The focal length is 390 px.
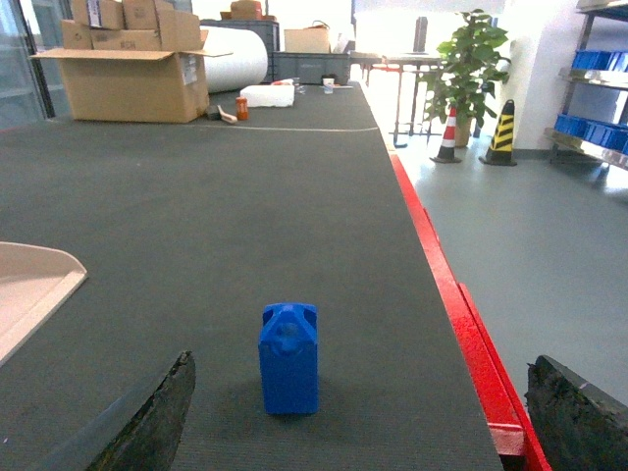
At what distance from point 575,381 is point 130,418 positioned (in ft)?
0.297

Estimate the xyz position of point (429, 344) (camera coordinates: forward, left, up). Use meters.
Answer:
(0.416, -0.113, -0.108)

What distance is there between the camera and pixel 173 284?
1.702ft

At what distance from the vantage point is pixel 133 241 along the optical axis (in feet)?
2.091

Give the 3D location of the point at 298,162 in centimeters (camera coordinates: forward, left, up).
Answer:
(104.4, 6.2, 21.6)

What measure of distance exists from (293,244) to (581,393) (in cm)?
56.9

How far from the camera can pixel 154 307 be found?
469 mm

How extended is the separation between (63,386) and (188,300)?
6.22 inches

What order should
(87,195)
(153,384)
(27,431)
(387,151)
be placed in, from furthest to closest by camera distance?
(387,151) > (87,195) > (27,431) > (153,384)

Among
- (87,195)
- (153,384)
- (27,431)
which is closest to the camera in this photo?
(153,384)

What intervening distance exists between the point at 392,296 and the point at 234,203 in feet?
1.422

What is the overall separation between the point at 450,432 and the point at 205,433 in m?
0.199

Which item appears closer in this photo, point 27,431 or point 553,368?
point 553,368

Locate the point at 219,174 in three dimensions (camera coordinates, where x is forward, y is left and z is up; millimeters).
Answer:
(958, 252, 169)

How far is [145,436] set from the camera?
0.075 meters

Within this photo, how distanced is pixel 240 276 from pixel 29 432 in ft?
0.925

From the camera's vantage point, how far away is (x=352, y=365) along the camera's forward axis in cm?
38.6

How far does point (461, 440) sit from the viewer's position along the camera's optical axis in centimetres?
31.1

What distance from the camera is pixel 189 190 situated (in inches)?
33.88

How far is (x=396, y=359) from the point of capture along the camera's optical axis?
395 mm

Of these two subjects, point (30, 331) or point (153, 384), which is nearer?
point (153, 384)

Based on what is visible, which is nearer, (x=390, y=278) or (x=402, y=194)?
(x=390, y=278)

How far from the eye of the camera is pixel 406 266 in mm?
576
